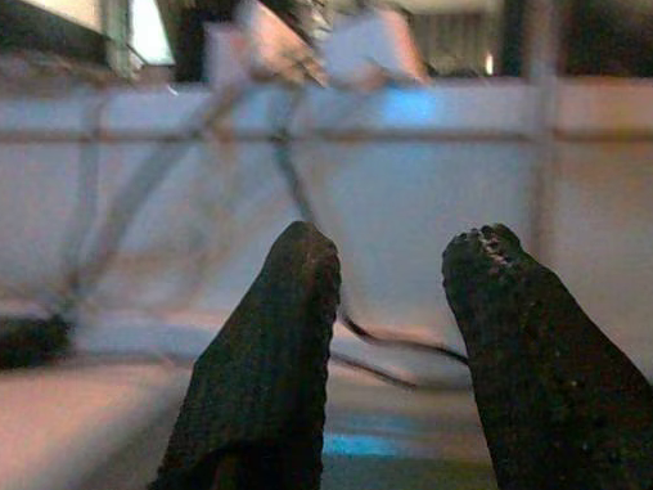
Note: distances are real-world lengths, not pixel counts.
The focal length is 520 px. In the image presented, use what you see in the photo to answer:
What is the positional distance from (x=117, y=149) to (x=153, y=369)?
0.195 m

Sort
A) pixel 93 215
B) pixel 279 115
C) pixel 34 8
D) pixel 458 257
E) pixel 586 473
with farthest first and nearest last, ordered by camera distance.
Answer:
pixel 34 8
pixel 93 215
pixel 279 115
pixel 458 257
pixel 586 473

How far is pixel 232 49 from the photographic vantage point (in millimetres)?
486

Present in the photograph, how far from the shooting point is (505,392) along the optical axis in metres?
0.073

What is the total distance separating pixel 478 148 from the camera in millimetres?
393

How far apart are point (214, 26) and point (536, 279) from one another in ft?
1.585

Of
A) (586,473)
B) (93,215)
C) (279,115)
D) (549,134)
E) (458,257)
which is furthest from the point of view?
(93,215)

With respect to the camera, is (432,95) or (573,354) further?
(432,95)

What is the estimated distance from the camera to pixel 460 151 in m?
0.398

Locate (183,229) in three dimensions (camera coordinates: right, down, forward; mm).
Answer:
(-127, -14, 469)

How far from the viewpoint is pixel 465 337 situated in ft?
0.311

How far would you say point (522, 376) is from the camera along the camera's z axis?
0.069 m

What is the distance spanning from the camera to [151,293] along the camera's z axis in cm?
50.0

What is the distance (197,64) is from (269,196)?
0.160 meters

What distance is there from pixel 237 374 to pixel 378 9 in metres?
0.363

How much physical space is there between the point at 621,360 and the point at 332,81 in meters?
0.357

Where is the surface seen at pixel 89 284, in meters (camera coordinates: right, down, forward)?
(-0.220, 0.037, 0.498)

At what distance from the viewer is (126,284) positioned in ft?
1.641

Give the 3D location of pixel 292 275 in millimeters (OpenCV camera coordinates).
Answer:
(-5, 5, 81)

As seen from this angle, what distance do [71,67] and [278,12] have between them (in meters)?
0.177

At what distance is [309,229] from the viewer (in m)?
0.101

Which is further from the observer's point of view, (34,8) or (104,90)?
(34,8)

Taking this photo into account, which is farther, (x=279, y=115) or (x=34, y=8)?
(x=34, y=8)
